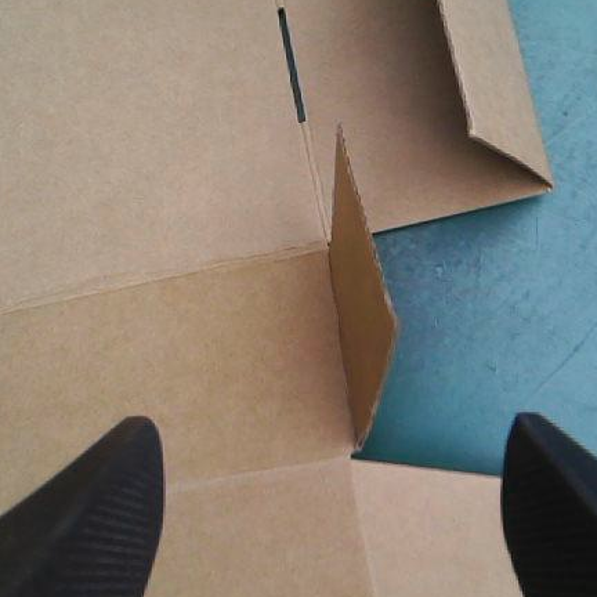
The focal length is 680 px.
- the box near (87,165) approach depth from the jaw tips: 24 cm
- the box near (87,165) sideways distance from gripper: left 12 cm
